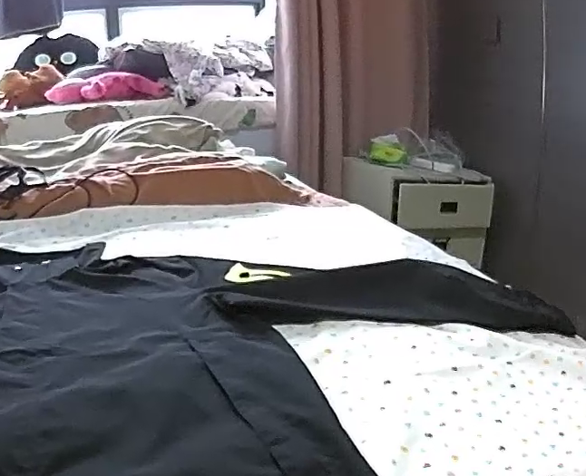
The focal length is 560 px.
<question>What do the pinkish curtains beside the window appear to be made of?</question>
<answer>Fabric</answer>
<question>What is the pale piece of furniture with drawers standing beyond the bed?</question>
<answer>A nightstand</answer>
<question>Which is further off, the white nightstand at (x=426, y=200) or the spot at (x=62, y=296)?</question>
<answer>The white nightstand at (x=426, y=200).</answer>
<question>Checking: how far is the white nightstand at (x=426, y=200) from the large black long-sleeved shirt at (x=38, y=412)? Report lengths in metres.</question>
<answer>About 1.54 m.</answer>
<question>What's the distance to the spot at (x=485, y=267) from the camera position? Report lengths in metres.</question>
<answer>About 1.98 m.</answer>
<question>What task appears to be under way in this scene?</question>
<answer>A black long-sleeved garment appears to be laid out on the bed for folding.</answer>
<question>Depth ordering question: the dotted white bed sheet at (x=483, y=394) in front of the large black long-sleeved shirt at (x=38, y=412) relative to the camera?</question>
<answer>No.</answer>
